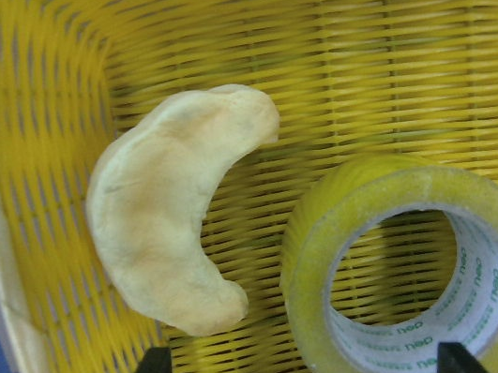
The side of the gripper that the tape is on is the right.
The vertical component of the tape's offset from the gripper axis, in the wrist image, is 0.9 inches down.
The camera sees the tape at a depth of 7.8 inches.
